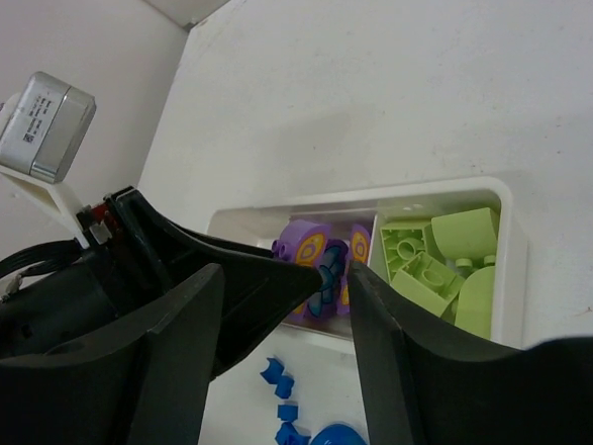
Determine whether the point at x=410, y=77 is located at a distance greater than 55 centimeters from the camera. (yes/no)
No.
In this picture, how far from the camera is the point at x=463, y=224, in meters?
0.208 meters.
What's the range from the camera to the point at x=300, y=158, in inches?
16.1 inches.
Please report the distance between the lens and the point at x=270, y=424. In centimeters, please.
32.7 centimeters.
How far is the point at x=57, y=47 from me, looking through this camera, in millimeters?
706 millimeters.
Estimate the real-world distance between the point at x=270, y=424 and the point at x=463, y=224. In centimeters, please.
23.0 centimeters.
